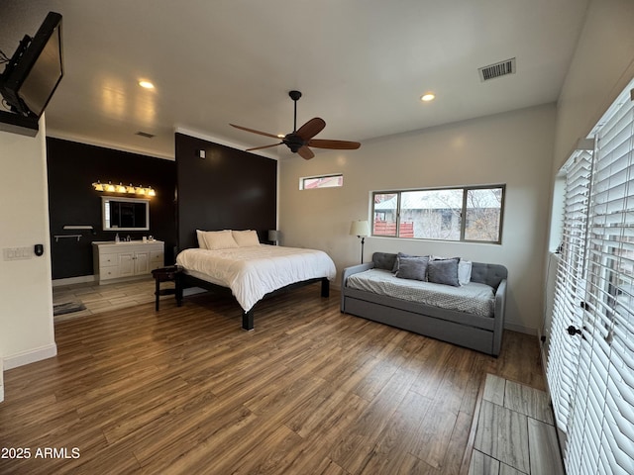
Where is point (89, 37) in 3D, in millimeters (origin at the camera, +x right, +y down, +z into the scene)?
(-1993, -1759, 2201)

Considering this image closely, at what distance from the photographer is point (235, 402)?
1.95 meters

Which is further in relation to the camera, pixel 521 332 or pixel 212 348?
pixel 521 332

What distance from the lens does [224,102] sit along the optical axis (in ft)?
11.1

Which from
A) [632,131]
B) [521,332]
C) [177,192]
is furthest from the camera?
[177,192]

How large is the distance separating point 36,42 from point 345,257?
4625mm

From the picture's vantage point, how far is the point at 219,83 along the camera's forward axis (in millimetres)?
2910

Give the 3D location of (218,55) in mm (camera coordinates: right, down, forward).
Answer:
(-947, -1746, 2412)

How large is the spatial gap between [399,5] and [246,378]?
10.5ft

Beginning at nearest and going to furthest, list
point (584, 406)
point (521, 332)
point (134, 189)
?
point (584, 406), point (521, 332), point (134, 189)

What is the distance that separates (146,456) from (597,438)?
7.29 feet

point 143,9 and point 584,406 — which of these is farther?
point 143,9

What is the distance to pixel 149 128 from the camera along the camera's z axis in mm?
4457

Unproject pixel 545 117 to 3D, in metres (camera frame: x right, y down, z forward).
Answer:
(2.88, -1.52, 3.17)

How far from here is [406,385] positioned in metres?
2.21

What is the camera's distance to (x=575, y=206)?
1.94 m

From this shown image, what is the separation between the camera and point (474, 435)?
170 centimetres

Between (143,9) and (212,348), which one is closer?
(143,9)

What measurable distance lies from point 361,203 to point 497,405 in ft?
11.8

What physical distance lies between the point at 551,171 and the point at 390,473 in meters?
3.72

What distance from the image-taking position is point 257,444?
159 centimetres

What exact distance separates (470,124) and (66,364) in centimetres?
560

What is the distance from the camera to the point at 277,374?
2.31 m
